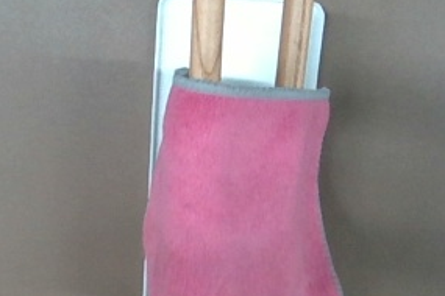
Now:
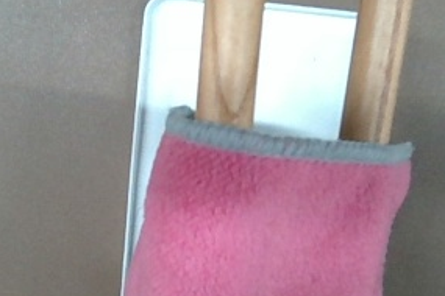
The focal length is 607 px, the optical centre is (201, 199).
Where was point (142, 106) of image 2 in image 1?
[158, 69]
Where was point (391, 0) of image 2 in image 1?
[299, 4]
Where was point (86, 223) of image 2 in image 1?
[123, 151]
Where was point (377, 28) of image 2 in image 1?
[292, 20]
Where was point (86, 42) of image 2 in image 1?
[119, 26]
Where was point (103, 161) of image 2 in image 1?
[133, 108]
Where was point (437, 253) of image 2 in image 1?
[366, 165]
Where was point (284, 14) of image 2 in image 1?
[253, 3]
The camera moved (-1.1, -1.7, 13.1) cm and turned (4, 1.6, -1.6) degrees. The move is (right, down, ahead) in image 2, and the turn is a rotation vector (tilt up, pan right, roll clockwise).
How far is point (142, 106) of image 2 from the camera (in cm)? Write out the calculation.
In image 1: (158, 69)
Lens distortion: small
Corrected for the turn = (158, 69) rotated by (-4, -1.6, 1.6) degrees = (145, 111)
Shift in y = 111 - 106 = 5 px, too small to triangulate
Depth: about 27.4 cm
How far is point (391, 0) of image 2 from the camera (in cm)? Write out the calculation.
In image 1: (299, 4)
Lens distortion: small
Corrected for the turn = (299, 4) rotated by (-4, -1.6, 1.6) degrees = (285, 53)
Shift in x = 285 - 391 = -106 px
Pixels from centre = 285 - 201 = 84 px
Depth = (focal length * move right - pixels from centre * move ahead) / shift = (607 * (-1.1) - 84 * 13.1) / (-106) = (-667.7 - 1100.4) / (-106) = -1768.1 / (-106) = 16.7 cm
